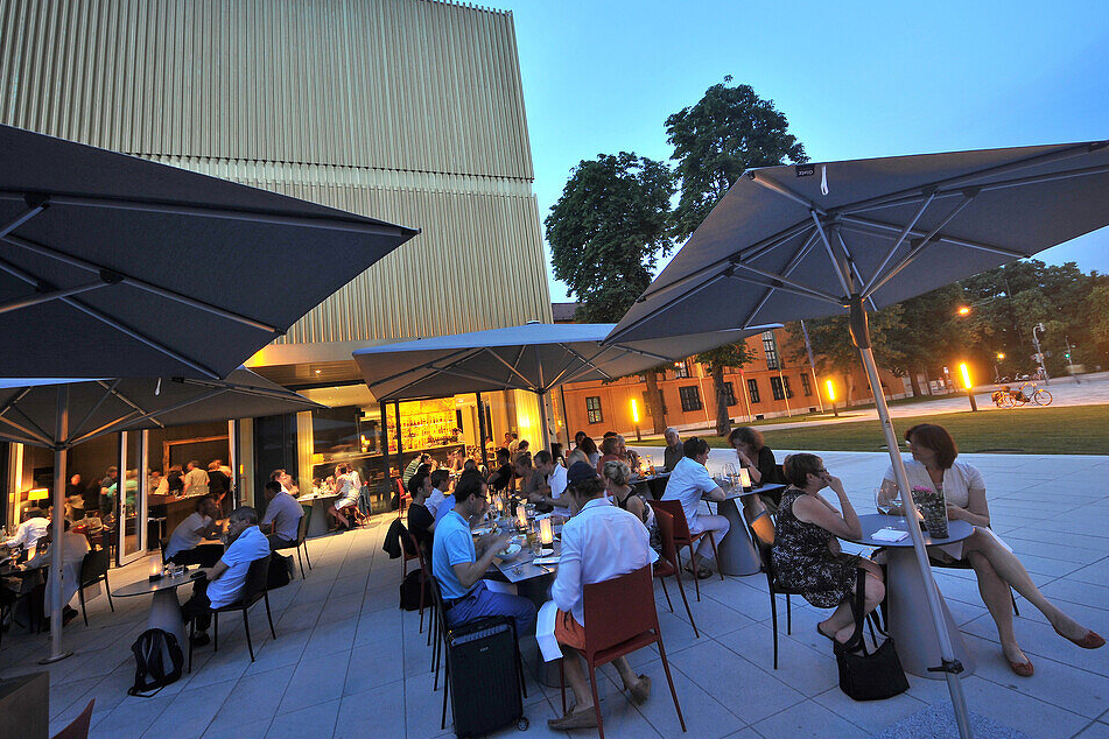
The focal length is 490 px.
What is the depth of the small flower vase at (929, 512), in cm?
308.6
